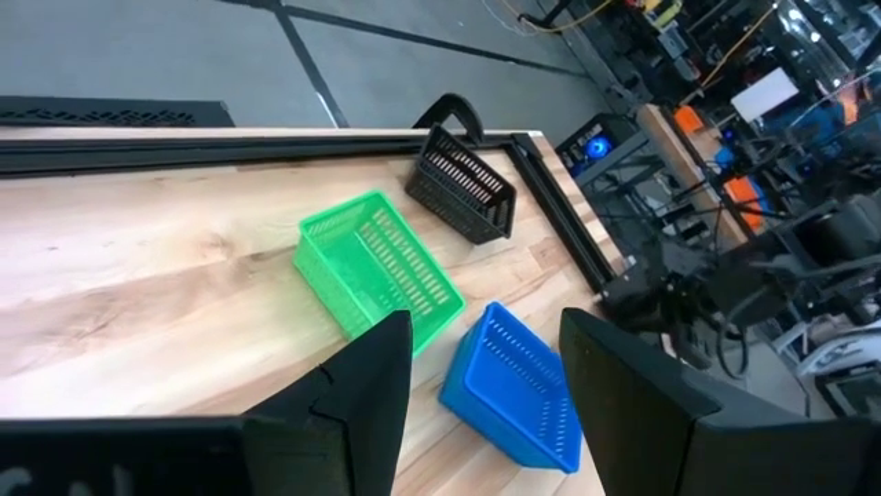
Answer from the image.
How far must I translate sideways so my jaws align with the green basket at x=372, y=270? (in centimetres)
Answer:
9 centimetres to the left or so.
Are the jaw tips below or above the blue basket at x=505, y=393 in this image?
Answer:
In the image, the jaw tips are above the blue basket at x=505, y=393.
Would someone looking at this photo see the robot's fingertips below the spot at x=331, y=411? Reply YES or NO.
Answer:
NO.
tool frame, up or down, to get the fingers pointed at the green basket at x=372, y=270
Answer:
Move down.
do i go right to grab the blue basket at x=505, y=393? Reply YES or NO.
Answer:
YES
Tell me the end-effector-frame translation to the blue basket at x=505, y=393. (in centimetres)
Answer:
Shift 6 centimetres to the right, 26 centimetres down and 32 centimetres forward.
